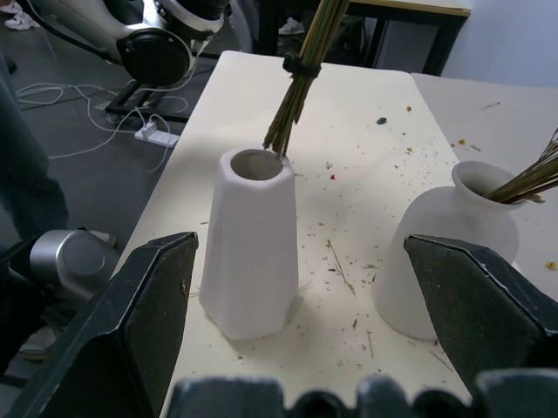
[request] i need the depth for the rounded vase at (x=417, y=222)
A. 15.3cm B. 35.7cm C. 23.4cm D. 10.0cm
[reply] C
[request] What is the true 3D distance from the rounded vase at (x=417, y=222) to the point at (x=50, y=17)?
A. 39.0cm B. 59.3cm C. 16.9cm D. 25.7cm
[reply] A
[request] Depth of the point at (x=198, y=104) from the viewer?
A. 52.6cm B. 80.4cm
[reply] A
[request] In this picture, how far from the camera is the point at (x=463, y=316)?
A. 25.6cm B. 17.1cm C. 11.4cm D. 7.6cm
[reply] D
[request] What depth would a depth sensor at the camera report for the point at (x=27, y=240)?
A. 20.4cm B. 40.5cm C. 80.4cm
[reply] B
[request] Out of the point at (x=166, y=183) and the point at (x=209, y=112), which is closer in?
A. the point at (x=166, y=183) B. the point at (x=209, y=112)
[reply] A
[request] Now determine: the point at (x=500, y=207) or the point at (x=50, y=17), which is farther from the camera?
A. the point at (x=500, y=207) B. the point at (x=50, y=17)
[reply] B
